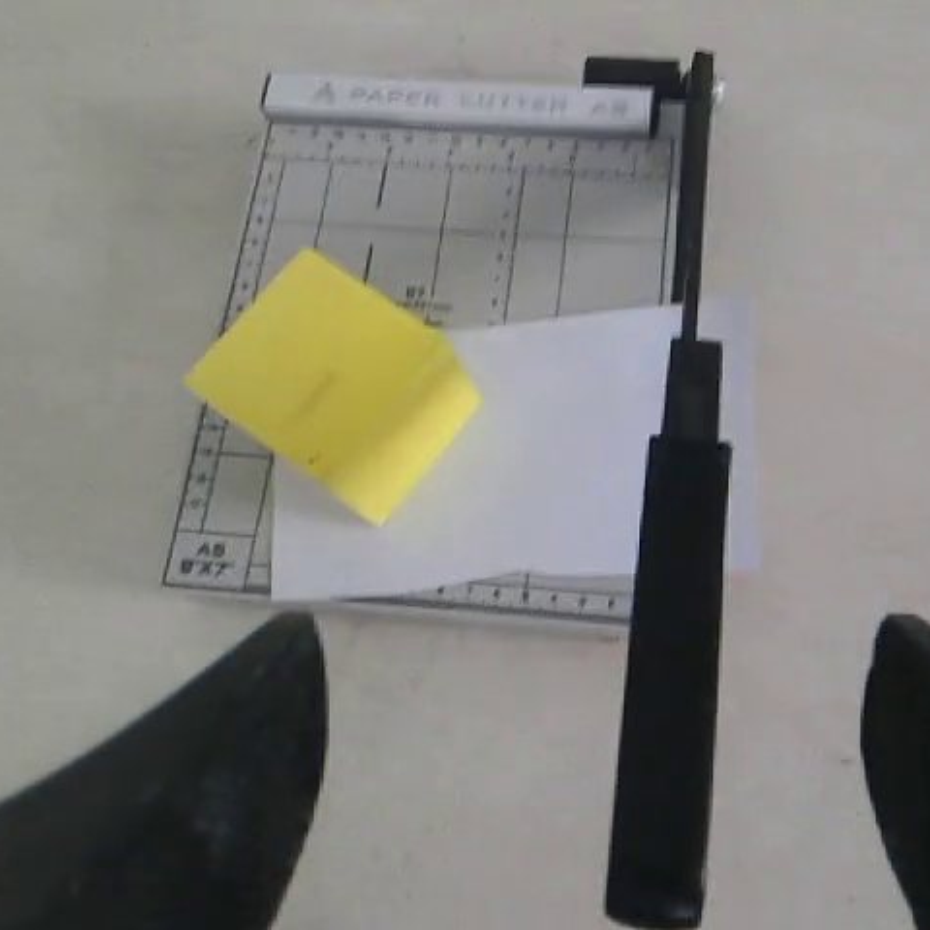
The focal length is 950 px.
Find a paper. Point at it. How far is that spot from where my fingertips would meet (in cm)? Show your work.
Where the fingertips would meet: at (599, 684), depth ≈ 12.1 cm
Paper: at (330, 372), depth ≈ 29.8 cm
Forward = object depth - fingertip depth = 29.8 - 12.1 = 17.7 cm
Right of the fingertips ≈ -8.4 cm
Down from the fingertips ≈ -4.6 cm
Straight-line distance = √(forward² + right² + down²) = √(17.7² + (-8.4)² + (-4.6)²) = 20.1 cm
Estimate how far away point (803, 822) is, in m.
0.335
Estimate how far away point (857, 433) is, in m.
0.379
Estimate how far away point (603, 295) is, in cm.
36.7
